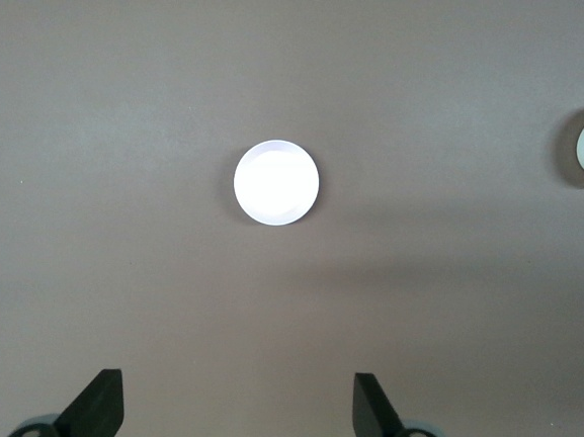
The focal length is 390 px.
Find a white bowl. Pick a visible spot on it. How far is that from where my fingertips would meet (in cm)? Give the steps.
Where the fingertips would meet: at (238, 395), depth ≈ 16.4 cm
White bowl: at (277, 182), depth ≈ 58.7 cm
Ahead = object depth − fingertip depth = 58.7 − 16.4 = 42.3 cm
Right of the fingertips ≈ 3.2 cm
Down from the fingertips ≈ -15.9 cm
Total distance = √(ahead² + right² + down²) = √(42.3² + 3.2² + (-15.9)²) = 45.3 cm
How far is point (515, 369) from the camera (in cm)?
63.1
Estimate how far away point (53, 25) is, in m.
0.554
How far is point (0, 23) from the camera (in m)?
0.555
